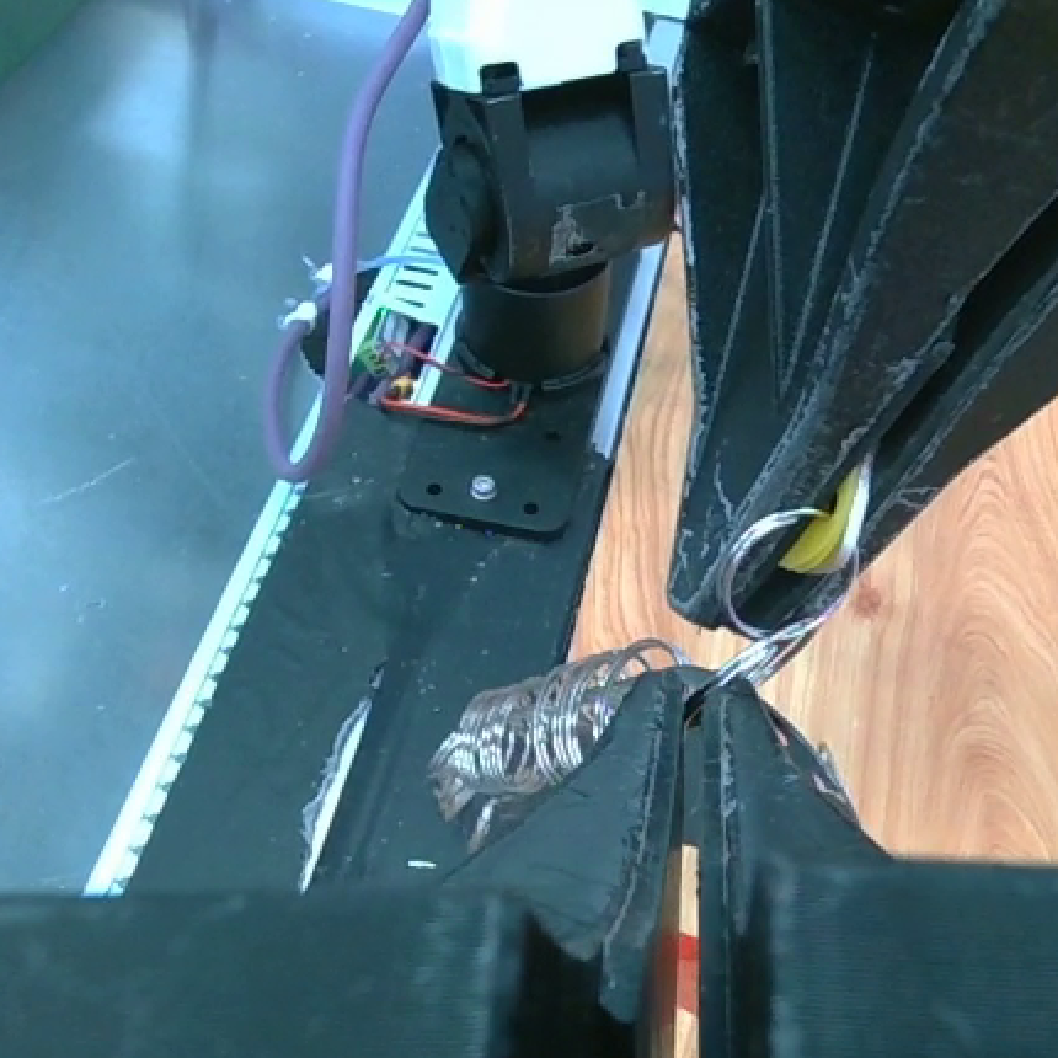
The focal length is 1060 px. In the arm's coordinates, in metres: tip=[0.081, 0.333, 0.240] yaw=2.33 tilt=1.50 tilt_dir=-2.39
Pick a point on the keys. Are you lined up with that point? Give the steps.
Keys: pixel (527, 722)
Going straight down, the gripper lands at: (562, 1049)
Gap right in the picture ≈ -0.017 m
Gap up in the picture ≈ 0.011 m
Picture right, in the arm's axes = (cos(yaw), sin(yaw)) = (cos(2.33), sin(2.33)) = (-0.688, 0.725)
Picture up, in the arm's axes = (-sin(yaw), cos(yaw)) = (-0.725, -0.688)
Move = gap right × picture right + gap up × picture up = -0.017 × (-0.688, 0.725) + 0.011 × (-0.725, -0.688) = (0.004, -0.020) m
Goal = tip + move = (0.081, 0.333) + (0.004, -0.020) = (0.085, 0.313) m
Distance to move = √(0.004² + (-0.020)²) = 0.02040 m
Lined up (within 0.02 m)? 0.02040 ≥ 0.02, so no
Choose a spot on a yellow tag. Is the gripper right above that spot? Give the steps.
Yellow tag: pixel (818, 535)
Going straight down, the gripper lands at: (562, 1049)
Gap right in the picture ≈ 0.017 m
Gap up in the picture ≈ 0.008 m
Picture right, in the arm's axes = (cos(yaw), sin(yaw)) = (cos(2.33), sin(2.33)) = (-0.688, 0.725)
Picture up, in the arm's axes = (-sin(yaw), cos(yaw)) = (-0.725, -0.688)
Move = gap right × picture right + gap up × picture up = 0.017 × (-0.688, 0.725) + 0.008 × (-0.725, -0.688) = (-0.017, 0.007) m
Goal = tip + move = (0.081, 0.333) + (-0.017, 0.007) = (0.064, 0.340) m
Distance to move = √((-0.017)² + 0.007²) = 0.018 m
Lined up (within 0.02 m)? 0.018 < 0.02, so yes
